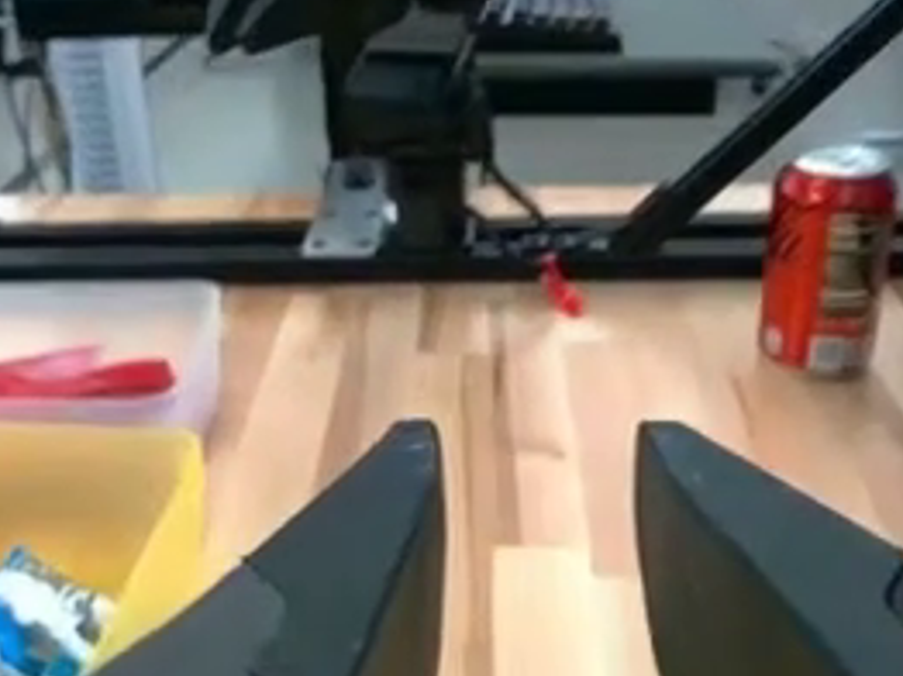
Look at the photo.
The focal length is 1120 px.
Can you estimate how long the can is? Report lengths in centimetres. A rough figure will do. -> That's around 13 cm.
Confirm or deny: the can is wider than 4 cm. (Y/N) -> Y
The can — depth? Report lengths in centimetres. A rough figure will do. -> It's roughly 60 cm from the lens.
